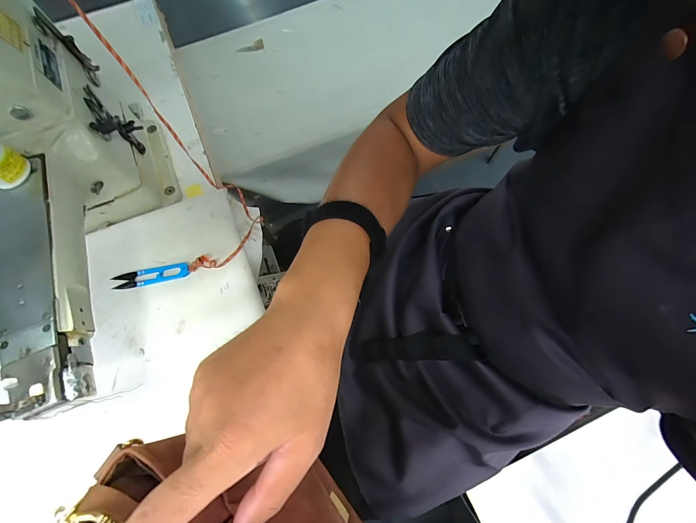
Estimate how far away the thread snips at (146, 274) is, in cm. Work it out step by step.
Endpoints: (112, 286), (191, 271)
Actual size ≈ 10.4 cm
Size in the image = √((191 - 112)² + (286 - 271)²) = 80 px
Focal length ≈ 300 px
Depth = focal length · actual size / size in the image = 300 · 10.4 / 80 = 39.0 cm
